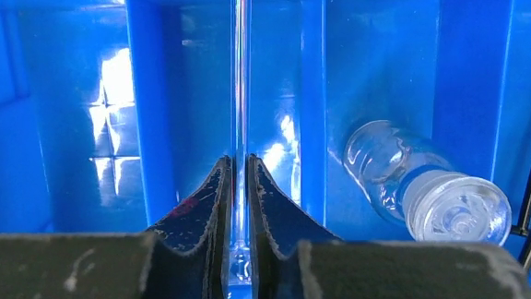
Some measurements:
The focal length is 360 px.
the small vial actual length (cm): 9.5
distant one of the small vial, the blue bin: blue bin
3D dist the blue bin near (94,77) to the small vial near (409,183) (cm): 17.9
